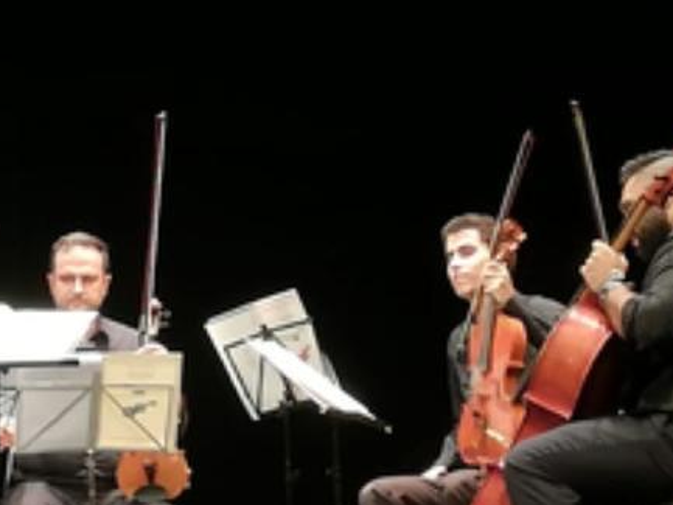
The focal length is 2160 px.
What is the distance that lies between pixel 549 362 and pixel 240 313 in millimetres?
1031

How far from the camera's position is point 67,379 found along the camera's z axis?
18.1 feet

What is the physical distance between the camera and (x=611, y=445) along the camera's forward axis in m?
4.73

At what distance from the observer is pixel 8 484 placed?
6.11m

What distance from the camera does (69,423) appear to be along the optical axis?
18.3 ft

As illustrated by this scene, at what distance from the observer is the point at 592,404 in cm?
493

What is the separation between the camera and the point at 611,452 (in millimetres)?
4724

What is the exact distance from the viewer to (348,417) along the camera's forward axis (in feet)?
17.6

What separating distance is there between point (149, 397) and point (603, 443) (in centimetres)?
129

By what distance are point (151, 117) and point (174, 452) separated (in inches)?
65.5

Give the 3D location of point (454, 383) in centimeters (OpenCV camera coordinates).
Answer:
(32, 35, 584)

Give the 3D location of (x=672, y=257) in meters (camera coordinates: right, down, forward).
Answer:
(0.73, 0.01, 4.83)

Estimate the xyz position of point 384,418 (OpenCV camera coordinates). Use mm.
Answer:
(155, 536, 6987)

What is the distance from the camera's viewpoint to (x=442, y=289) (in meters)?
7.02

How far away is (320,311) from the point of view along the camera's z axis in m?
7.04
